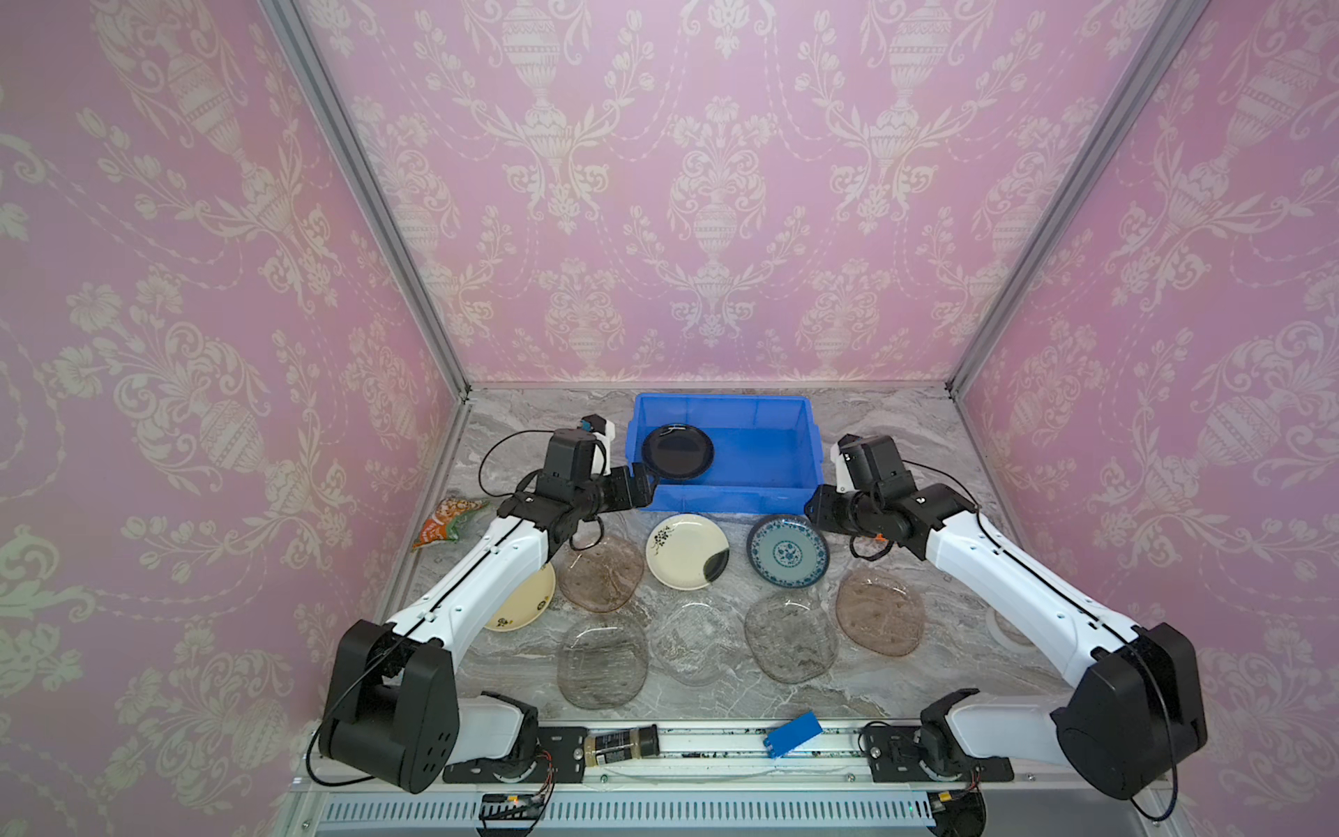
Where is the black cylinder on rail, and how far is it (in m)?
(642, 741), 0.737 m
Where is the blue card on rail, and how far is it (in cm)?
(782, 739), 75.0 cm
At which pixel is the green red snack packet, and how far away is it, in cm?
(450, 517), 98.9 cm
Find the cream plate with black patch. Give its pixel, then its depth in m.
(687, 551), 0.960 m
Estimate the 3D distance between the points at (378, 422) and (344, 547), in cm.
23.0
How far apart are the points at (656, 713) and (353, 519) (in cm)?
59.6
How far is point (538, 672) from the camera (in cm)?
83.6
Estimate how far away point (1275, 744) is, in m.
0.604
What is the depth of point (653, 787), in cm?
73.3
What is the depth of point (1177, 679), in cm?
41.4
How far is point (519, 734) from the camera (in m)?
0.657
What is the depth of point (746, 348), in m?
1.192
